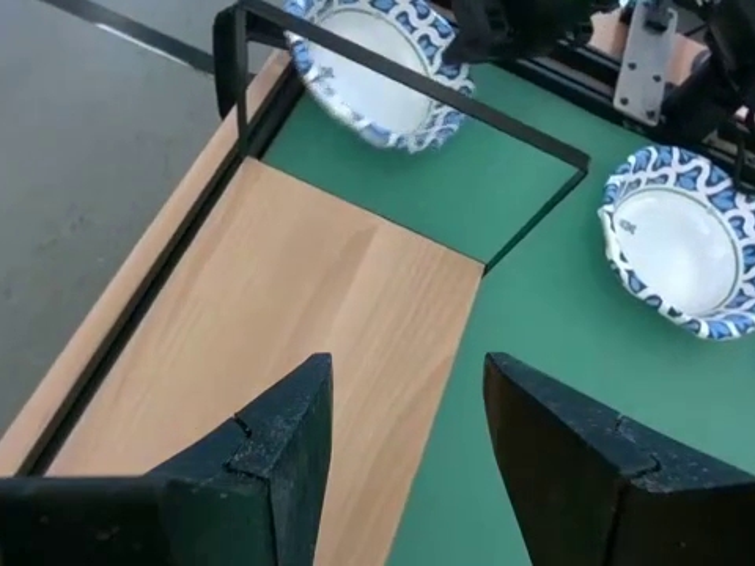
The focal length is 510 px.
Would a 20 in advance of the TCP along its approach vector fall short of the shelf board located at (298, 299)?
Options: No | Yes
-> No
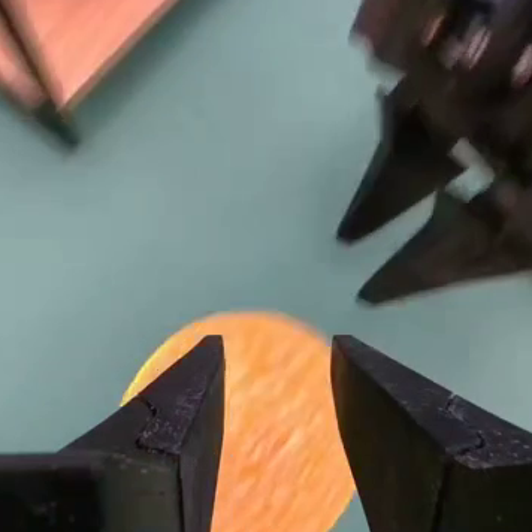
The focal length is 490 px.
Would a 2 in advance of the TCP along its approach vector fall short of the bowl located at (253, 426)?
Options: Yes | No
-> Yes
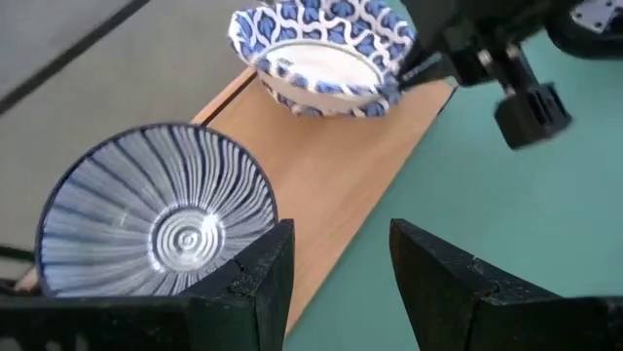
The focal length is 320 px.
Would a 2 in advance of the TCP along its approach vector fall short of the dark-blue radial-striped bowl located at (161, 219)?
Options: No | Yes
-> Yes
